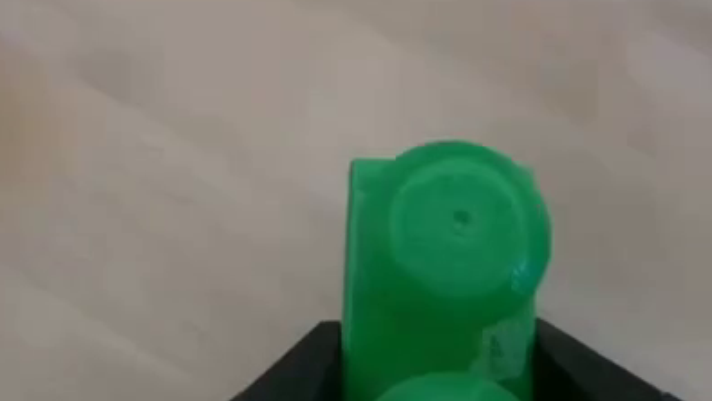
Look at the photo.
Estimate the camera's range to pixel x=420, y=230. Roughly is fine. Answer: Approximately 7 cm.
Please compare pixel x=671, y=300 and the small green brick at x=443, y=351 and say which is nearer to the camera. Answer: The small green brick at x=443, y=351.
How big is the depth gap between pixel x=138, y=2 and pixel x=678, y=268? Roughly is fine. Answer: Approximately 3 cm.
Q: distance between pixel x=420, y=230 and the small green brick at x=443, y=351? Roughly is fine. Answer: Approximately 2 cm.
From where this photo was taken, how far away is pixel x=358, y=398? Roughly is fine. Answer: Approximately 8 cm.
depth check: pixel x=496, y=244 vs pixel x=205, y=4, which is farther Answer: Pixel x=205, y=4.
